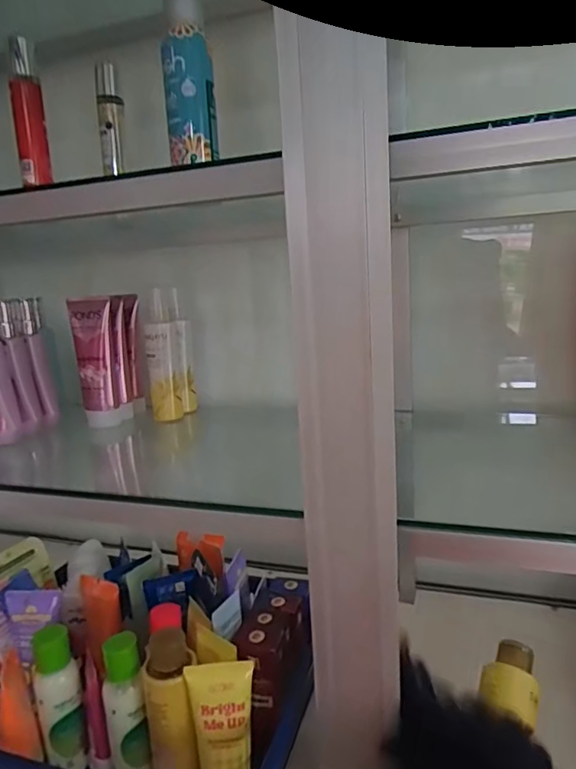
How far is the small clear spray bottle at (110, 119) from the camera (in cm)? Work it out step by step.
Opposite edges: (106, 61), (116, 175)
Real size ≈ 12.6 cm
Size in the image = √((116 - 106)² + (175 - 61)²) = 114 px
Focal length ≈ 520 px
Distance from the camera = focal length × real size / size in the image = 520 × 12.6 / 114 = 57.5 cm
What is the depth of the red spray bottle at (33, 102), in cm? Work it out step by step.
Opposite edges: (17, 34), (39, 186)
Real size ≈ 14.9 cm
Size in the image = √((39 - 17)² + (186 - 34)²) = 154 px
Distance from the camera = focal length × real size / size in the image = 520 × 14.9 / 154 = 50.3 cm
